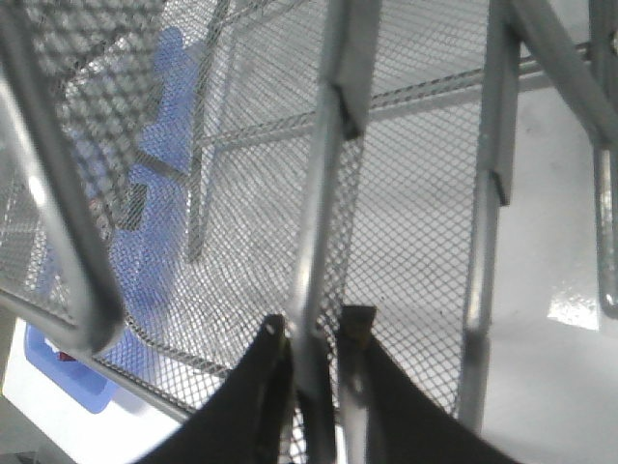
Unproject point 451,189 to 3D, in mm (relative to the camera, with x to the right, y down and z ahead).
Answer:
(64, -14, 210)

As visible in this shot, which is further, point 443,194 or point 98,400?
point 98,400

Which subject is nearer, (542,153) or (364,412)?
(364,412)

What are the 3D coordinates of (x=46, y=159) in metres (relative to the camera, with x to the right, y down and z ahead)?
(-0.033, -0.008, 0.062)

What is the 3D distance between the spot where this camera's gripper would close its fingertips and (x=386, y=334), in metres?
0.12

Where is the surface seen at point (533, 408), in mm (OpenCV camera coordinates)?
(84, 69, 176)

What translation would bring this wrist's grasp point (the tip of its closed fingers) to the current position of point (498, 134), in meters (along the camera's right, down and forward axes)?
(0.049, -0.055, 0.012)

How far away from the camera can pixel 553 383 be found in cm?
17.3

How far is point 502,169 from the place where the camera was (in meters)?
0.13

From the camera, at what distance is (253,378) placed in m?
0.08

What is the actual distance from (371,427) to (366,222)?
175 millimetres

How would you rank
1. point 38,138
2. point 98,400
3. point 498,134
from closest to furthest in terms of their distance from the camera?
point 38,138, point 498,134, point 98,400

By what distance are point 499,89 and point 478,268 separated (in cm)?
4.9

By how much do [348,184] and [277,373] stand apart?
0.126 feet

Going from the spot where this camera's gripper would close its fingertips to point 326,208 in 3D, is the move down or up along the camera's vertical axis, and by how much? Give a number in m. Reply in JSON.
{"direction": "up", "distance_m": 0.034}

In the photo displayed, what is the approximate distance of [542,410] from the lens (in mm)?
174

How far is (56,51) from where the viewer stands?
16.2 centimetres

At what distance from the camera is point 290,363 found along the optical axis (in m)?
0.10

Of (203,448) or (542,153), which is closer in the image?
(203,448)

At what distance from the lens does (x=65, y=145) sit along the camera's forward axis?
6.4cm

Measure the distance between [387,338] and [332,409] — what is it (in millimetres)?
135

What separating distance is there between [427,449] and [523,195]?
0.16 meters

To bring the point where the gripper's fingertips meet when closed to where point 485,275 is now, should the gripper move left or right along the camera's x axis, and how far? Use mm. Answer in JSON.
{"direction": "right", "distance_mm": 44}

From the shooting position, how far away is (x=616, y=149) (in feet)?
0.54

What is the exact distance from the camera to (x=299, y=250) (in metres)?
0.09

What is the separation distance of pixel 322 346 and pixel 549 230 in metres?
0.14

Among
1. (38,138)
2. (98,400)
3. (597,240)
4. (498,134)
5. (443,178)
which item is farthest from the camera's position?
(98,400)
